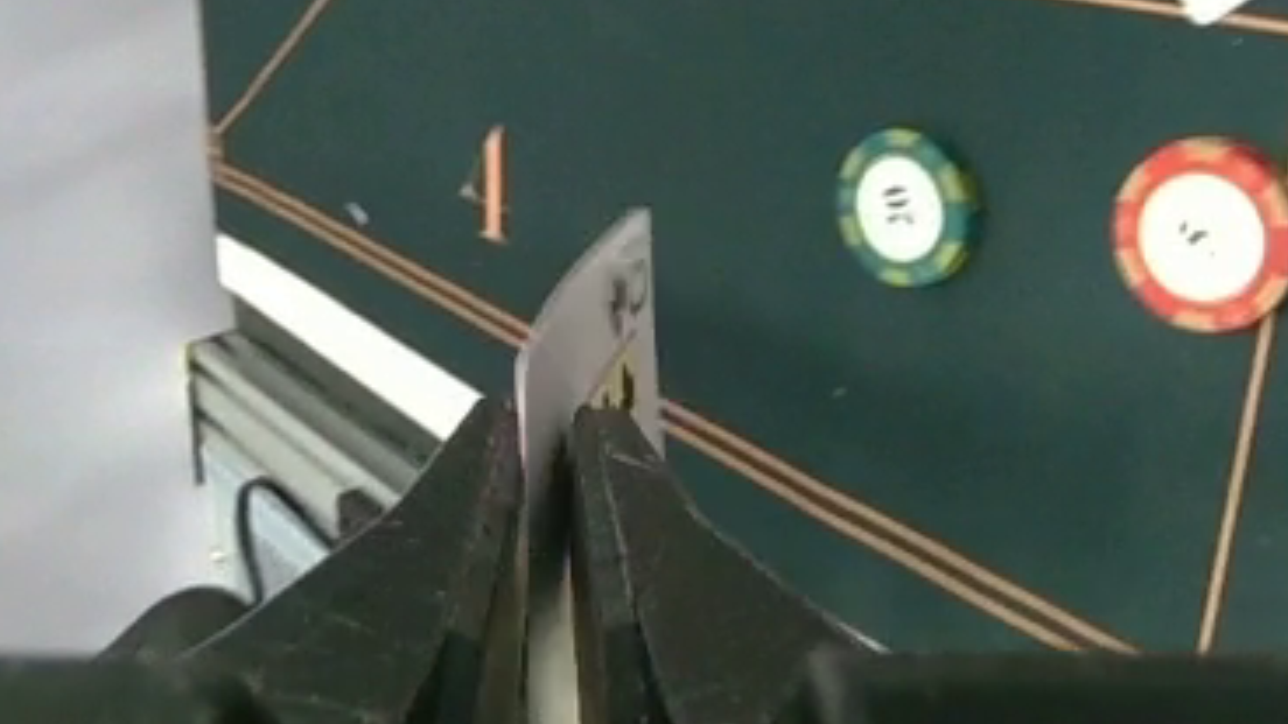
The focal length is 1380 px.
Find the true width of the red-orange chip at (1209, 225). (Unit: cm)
3.9 cm
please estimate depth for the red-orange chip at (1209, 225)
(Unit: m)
0.282 m
